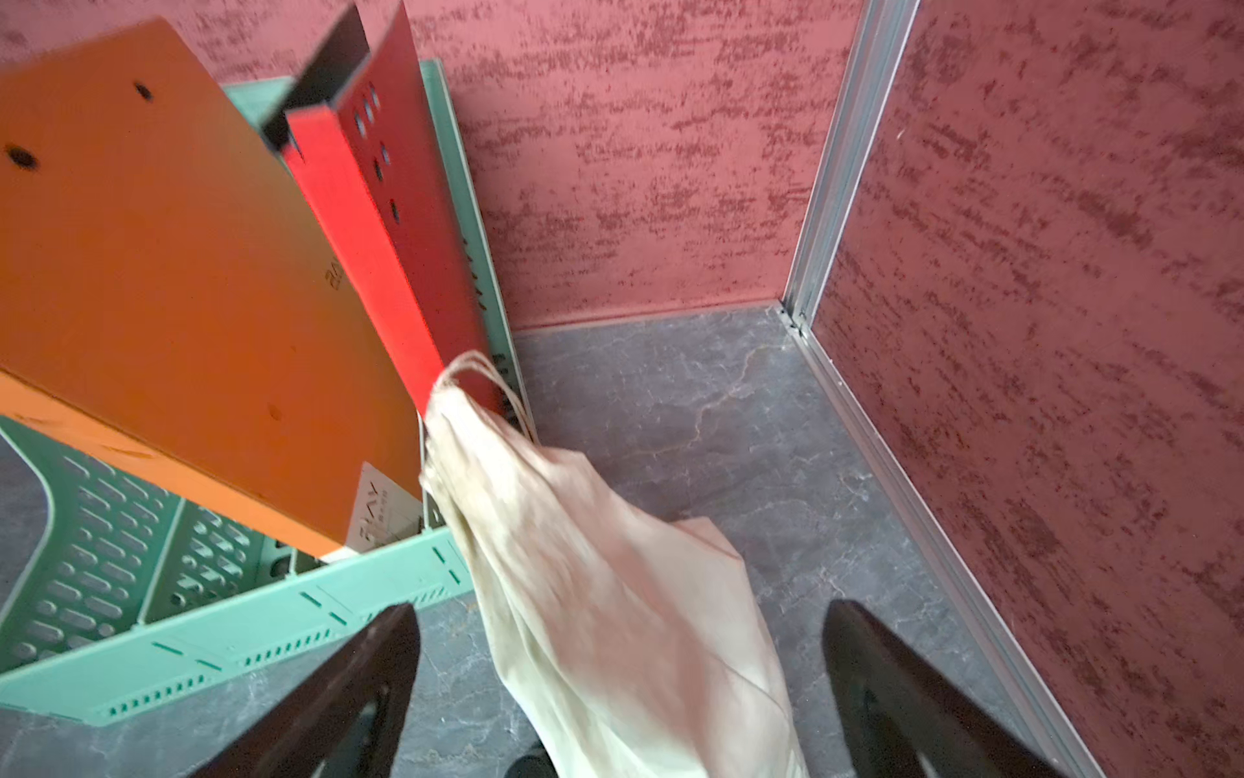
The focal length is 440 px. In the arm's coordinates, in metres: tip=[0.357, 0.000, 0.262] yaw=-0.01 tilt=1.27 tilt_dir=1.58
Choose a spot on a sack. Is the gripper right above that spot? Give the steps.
Sack: pixel (624, 625)
Spot straight below the gripper: (634, 737)
Gap right in the picture ≈ -0.003 m
Gap up in the picture ≈ 0.036 m
Picture right, in the arm's axes = (cos(yaw), sin(yaw)) = (cos(-0.01), sin(-0.01)) = (1.000, -0.010)
Picture up, in the arm's axes = (-sin(yaw), cos(yaw)) = (0.010, 1.000)
Move = gap right × picture right + gap up × picture up = -0.003 × (1.000, -0.010) + 0.036 × (0.010, 1.000) = (-0.003, 0.036) m
Target = tip + move = (0.357, 0.000) + (-0.003, 0.036) = (0.354, 0.036) m
Length of the move = √((-0.003)² + 0.036²) = 0.036 m
Lined up (within 0.02 m)? 0.036 ≥ 0.02, so no
